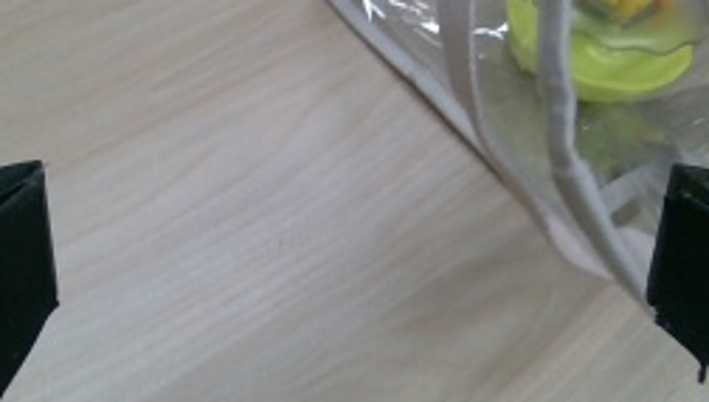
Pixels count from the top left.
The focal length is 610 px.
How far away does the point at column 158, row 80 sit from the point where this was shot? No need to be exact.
30 centimetres
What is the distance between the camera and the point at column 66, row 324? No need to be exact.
25 centimetres
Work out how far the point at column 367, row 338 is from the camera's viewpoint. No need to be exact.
26 centimetres
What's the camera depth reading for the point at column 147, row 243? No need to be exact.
26 centimetres
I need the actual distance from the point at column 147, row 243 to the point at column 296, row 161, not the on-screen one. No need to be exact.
8 centimetres
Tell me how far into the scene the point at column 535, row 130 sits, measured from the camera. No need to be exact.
31 centimetres
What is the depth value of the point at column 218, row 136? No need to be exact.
29 centimetres
